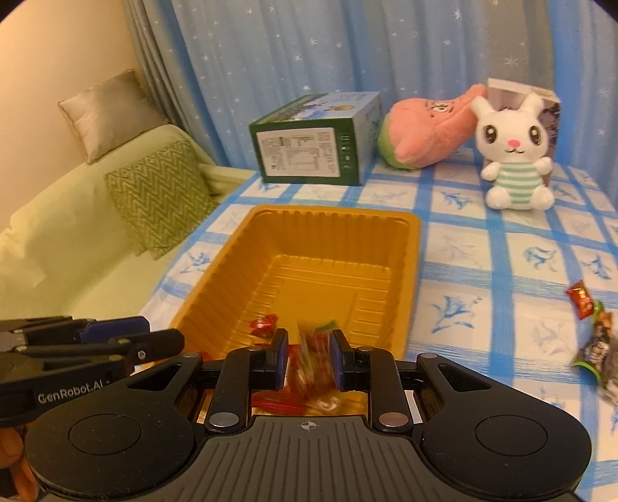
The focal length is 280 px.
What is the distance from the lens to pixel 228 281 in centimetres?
32.0

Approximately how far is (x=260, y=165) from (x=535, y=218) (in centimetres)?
50.9

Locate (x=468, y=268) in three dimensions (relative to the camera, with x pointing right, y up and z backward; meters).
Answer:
(0.197, -0.001, -0.315)

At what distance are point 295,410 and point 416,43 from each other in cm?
78.8

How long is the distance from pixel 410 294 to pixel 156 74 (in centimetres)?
152.0

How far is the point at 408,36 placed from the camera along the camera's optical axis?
20.02 inches

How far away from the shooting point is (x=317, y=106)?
508 millimetres

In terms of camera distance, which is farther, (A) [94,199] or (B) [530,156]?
(A) [94,199]

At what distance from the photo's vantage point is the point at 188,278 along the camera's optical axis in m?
0.40

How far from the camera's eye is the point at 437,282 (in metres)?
0.31

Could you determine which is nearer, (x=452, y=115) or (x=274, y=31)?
(x=452, y=115)

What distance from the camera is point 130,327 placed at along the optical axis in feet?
0.56

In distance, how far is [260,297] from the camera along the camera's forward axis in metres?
0.35

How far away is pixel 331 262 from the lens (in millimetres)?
368

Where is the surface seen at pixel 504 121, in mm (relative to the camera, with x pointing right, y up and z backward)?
(290, 216, -313)

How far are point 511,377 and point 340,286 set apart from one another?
21.8cm

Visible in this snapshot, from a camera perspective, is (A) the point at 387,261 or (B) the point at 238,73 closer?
(A) the point at 387,261

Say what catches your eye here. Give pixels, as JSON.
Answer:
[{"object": "blurred red wrapper", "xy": [311, 359]}]
